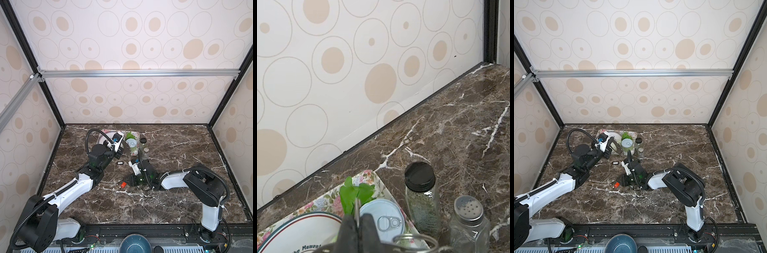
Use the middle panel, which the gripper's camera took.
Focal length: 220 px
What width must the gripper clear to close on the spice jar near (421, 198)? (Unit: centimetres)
4.0 cm
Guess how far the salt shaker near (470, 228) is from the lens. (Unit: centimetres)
26.4 cm
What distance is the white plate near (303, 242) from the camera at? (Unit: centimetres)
37.8 cm
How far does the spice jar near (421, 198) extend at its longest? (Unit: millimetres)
112 mm
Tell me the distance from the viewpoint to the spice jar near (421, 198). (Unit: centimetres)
30.8 cm
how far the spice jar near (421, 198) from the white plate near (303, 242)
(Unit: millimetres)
219 mm
